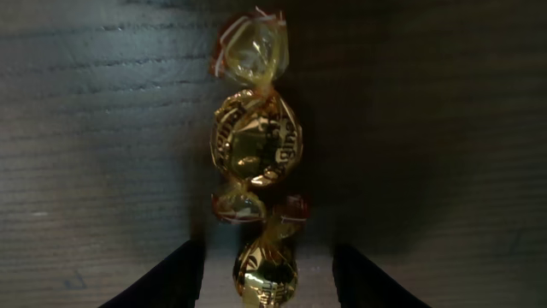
### how far away is the spot at (291, 226) from the camera in this shot
Tell me briefly.
Its depth is about 7.8 centimetres.

### What's the camera's distance to the spot at (520, 209)? Tell me briefly.
Roughly 9.5 centimetres from the viewpoint.

### please estimate depth for the spot at (94, 171)
Tell me briefly.
I'd estimate 8.2 centimetres.

### Find the depth of the spot at (317, 181). Tell me briefly.
Around 8.6 centimetres.

